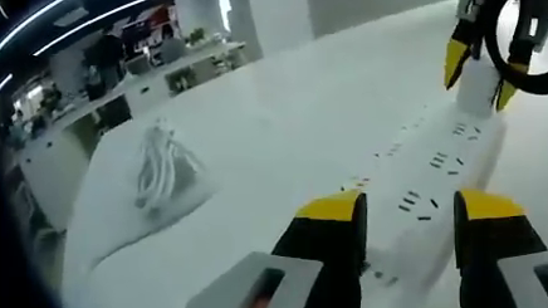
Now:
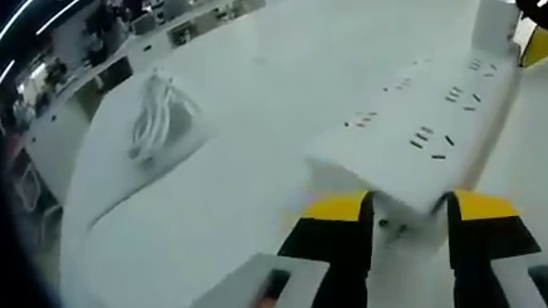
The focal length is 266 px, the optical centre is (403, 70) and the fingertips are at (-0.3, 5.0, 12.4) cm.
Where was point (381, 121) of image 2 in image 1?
[373, 185]
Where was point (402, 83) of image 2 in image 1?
[393, 149]
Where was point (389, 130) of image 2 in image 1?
[381, 191]
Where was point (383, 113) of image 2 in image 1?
[375, 178]
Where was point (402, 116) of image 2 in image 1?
[392, 180]
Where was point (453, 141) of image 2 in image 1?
[437, 204]
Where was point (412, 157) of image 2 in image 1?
[401, 220]
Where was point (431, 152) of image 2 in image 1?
[418, 214]
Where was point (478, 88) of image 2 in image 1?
[462, 152]
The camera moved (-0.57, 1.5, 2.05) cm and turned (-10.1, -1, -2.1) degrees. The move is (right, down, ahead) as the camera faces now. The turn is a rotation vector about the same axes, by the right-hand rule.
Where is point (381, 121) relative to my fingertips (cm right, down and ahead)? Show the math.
In image 1: (373, 185)
Lens distortion: too large to triangulate
Estimated depth ≈ 15.1 cm
Right of the camera = (x − centre x) × depth ÷ focal length = (381 − 403) × 15.1 ÷ 266 = -1.2 cm
Down from the camera = (y − centre y) × depth ÷ focal length = (121 − 70) × 15.1 ÷ 266 = 2.9 cm
From the fingertips = (right, down, depth) − fingertips = (-1.2, 2.9, 15.1) − (-0.3, 5.0, 12.4) = (-0.9, -2.1, 2.7) cm
Would closing now pinch that exact spot? no
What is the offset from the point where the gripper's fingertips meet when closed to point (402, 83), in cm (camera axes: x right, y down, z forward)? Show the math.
In image 1: (393, 149)
Lens distortion: too large to triangulate
Estimated depth ≈ 18.7 cm
Right of the camera = (x − centre x) × depth ÷ focal length = (402 − 403) × 18.7 ÷ 266 = -0.1 cm
Down from the camera = (y − centre y) × depth ÷ focal length = (83 − 70) × 18.7 ÷ 266 = 0.9 cm
From the fingertips = (right, down, depth) − fingertips = (-0.1, 0.9, 18.7) − (-0.3, 5.0, 12.4) = (0.2, -4.1, 6.3) cm
Would closing now pinch that exact spot? no
